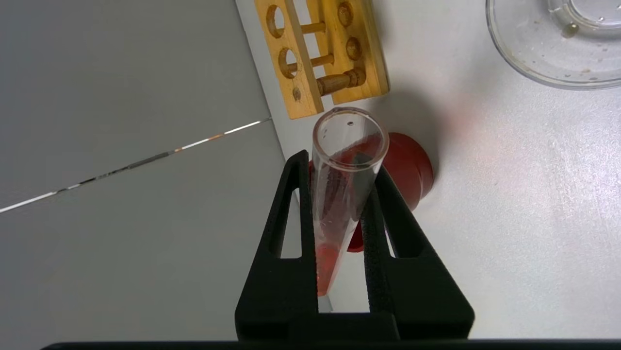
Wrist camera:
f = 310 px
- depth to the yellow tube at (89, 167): Not in this picture
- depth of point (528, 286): 0.247 meters
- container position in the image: (553, 44)
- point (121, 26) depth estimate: 0.349 meters
